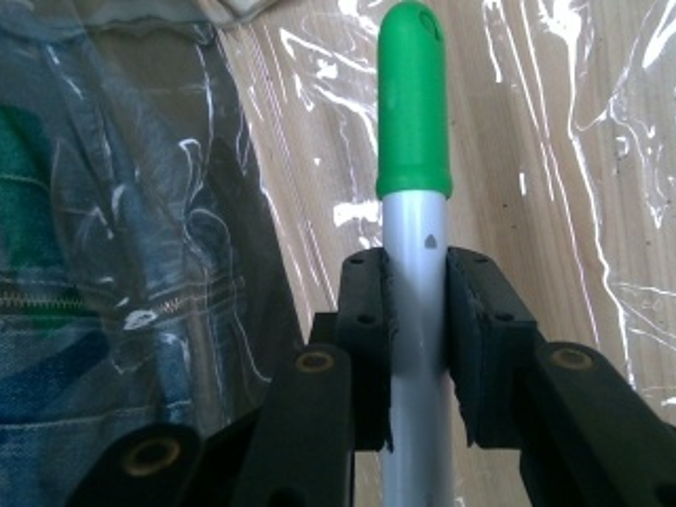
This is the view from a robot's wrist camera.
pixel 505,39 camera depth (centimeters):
16.0
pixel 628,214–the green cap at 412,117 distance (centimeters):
9.9
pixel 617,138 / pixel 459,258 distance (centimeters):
9.7
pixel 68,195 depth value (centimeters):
22.7
